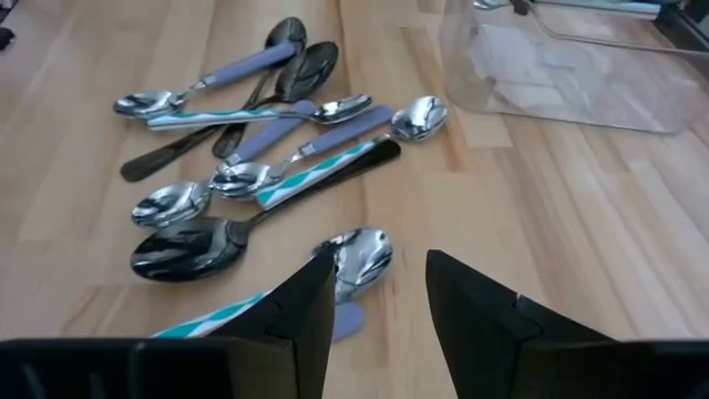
(1) If the dark spoon at (195,248) were removed, would the number of items to the right of the gripper, from the camera's view, go down? Answer in JSON.
Solution: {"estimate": "no"}
(2) To centre the shiny spoon at (239,178), which direction would be counterproductive to pan, right or left? Answer in JSON.
Solution: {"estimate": "right"}
